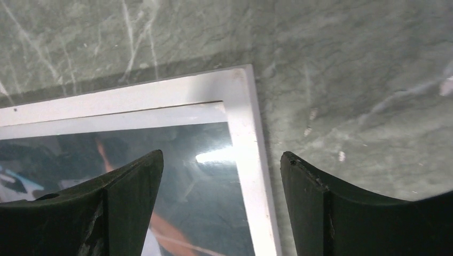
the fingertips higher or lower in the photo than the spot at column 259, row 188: Higher.
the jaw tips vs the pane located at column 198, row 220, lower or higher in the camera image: Higher.
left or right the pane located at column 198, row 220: Left.
